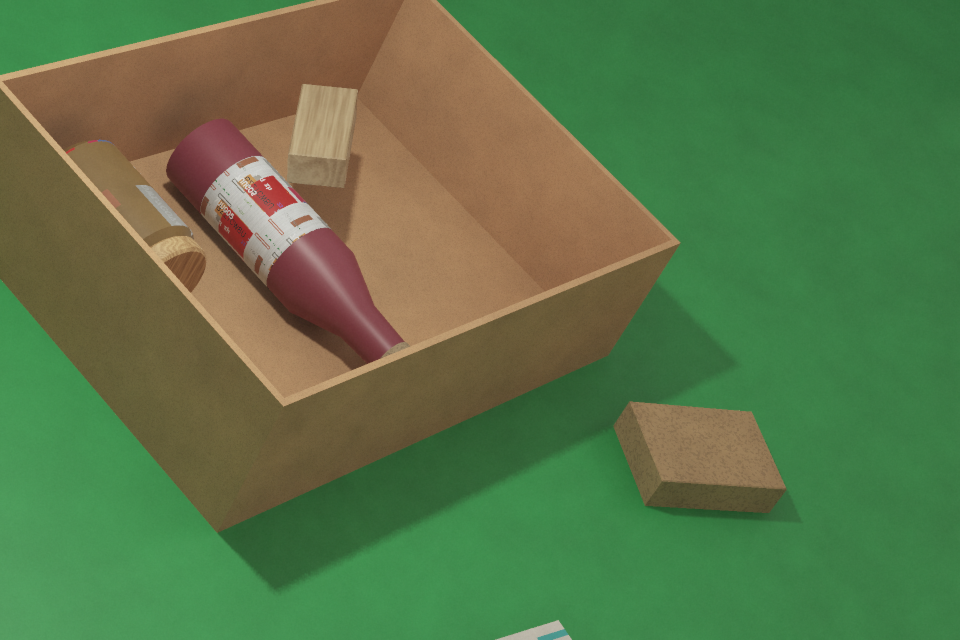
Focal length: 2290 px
- Find the depth of the block at pixel column 322, row 136. Spell it out.
- one hundred sixty-two centimetres
- Tell me how far into the scene the box at pixel column 698, row 458 sits, measured from the camera. Spell it out.
- one hundred sixty-three centimetres
- Tell me how far into the scene the point at column 729, row 495 sits, measured from the camera. Spell it out.
- one hundred sixty-three centimetres
- camera to the bottle at pixel column 279, row 236 distance pls
Spell it out.
- one hundred fifty-seven centimetres
- Which is closer to where the photo was taken from, the point at column 326, row 428 or the point at column 233, row 12?
- the point at column 326, row 428
- Depth to the point at column 454, row 418, please. Spell it out.
- one hundred fifty-eight centimetres
- What's the distance to the point at column 232, row 57 from the camera position? Spell it out.
- one hundred sixty-three centimetres
- please estimate depth for the point at column 371, row 555
Spell it out.
- one hundred forty-seven centimetres
